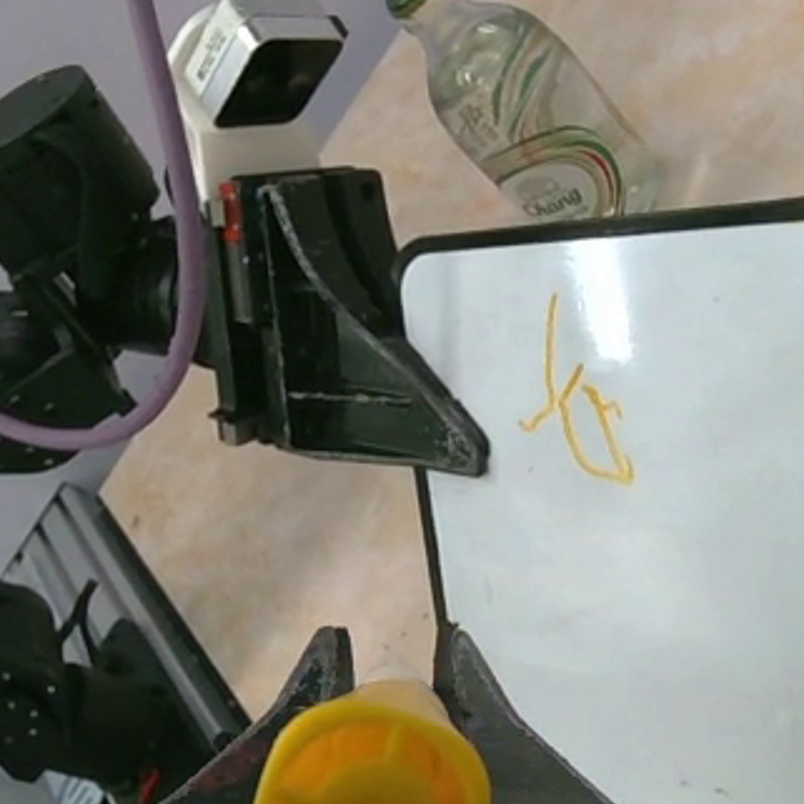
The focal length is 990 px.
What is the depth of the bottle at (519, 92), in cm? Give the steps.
Physical size ≈ 6.2 cm
Edge pixels: (459, 141), (570, 52)
Size in pixels = √((570 − 459)² + (141 − 52)²) = 142 px
Distance from the camera = focal length × physical size ÷ size in pixels = 990 × 6.2 ÷ 142 = 43.2 cm
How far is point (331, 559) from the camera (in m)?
0.56
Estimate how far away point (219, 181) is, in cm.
34.5
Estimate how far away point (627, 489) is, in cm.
29.4
